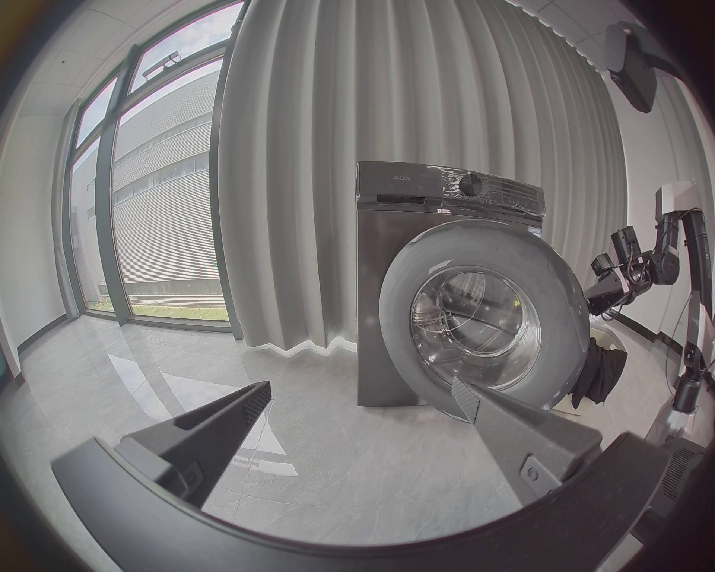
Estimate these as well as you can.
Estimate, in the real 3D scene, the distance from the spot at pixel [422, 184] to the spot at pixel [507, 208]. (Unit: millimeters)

261 millimetres

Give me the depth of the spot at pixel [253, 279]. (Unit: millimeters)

940 millimetres

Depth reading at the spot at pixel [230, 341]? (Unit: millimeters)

1101 millimetres

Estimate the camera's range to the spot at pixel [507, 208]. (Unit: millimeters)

434 millimetres

